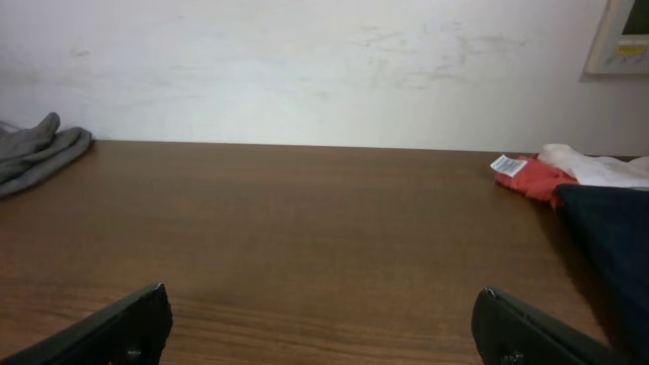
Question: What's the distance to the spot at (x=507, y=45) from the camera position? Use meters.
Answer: Roughly 0.518 m.

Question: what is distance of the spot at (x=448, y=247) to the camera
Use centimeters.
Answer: Roughly 37.6 cm.

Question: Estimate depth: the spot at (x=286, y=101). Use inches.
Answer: Roughly 23.8 in.

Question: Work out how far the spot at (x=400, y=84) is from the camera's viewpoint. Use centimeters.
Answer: Roughly 56.6 cm.

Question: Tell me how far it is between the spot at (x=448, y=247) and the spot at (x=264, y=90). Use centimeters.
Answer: Roughly 41.3 cm.

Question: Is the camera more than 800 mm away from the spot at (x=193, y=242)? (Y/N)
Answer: N.

